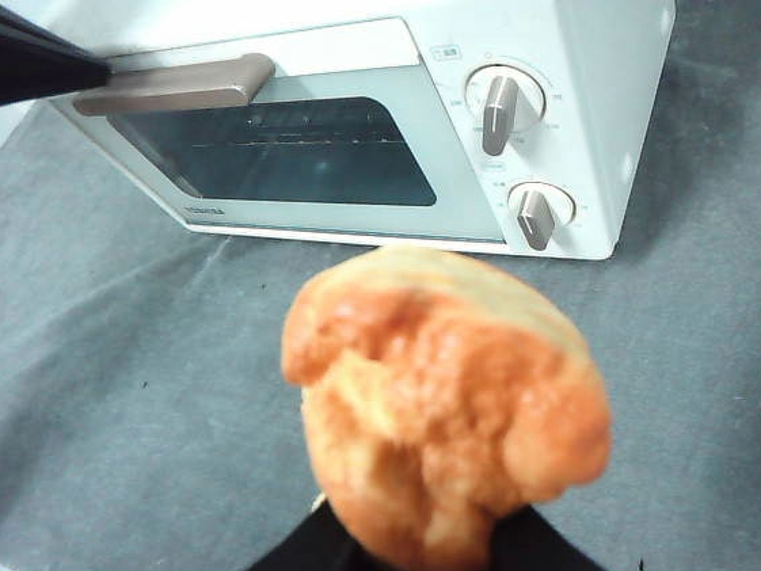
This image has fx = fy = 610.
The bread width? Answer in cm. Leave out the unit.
4.5
